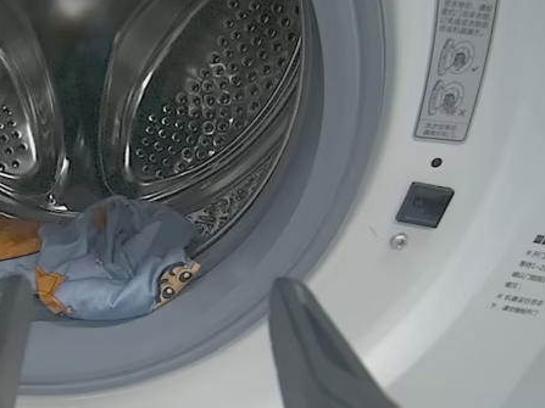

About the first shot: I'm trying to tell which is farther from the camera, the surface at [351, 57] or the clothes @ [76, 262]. clothes @ [76, 262]
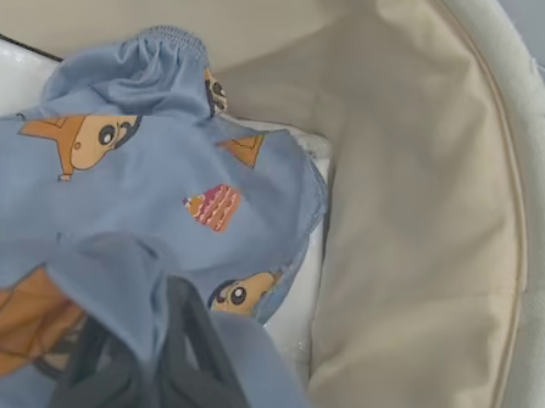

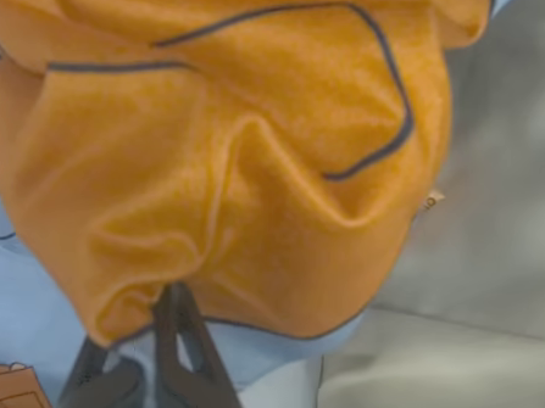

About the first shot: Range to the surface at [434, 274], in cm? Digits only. 33.7
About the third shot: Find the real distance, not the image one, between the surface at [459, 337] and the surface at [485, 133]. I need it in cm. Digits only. 5.8
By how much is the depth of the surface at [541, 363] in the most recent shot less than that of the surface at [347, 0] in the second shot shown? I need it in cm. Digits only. 8.6
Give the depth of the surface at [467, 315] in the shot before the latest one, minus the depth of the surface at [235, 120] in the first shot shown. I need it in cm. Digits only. -45.9
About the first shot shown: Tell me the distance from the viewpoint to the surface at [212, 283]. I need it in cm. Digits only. 35.6
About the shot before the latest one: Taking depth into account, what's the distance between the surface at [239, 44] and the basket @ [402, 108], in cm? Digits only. 8.5
